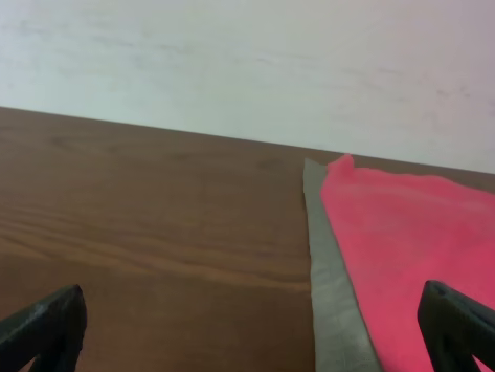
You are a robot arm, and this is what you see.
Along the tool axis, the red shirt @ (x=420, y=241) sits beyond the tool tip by 23.1 cm.
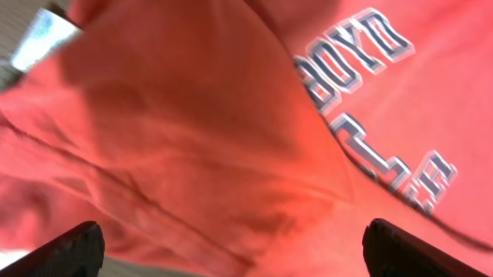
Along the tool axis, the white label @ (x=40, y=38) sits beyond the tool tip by 8.1 cm.
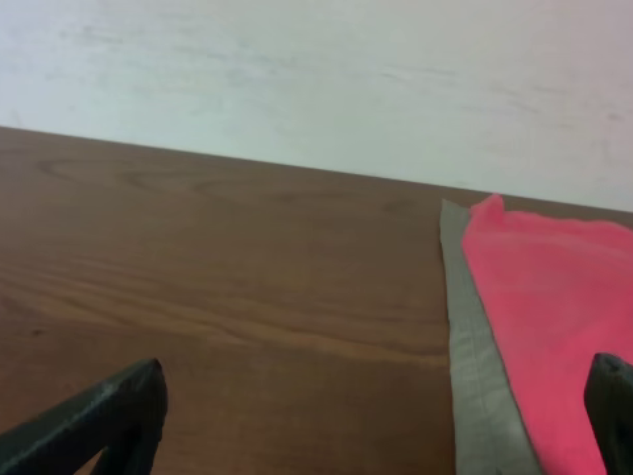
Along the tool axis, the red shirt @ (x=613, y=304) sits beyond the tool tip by 23.3 cm.
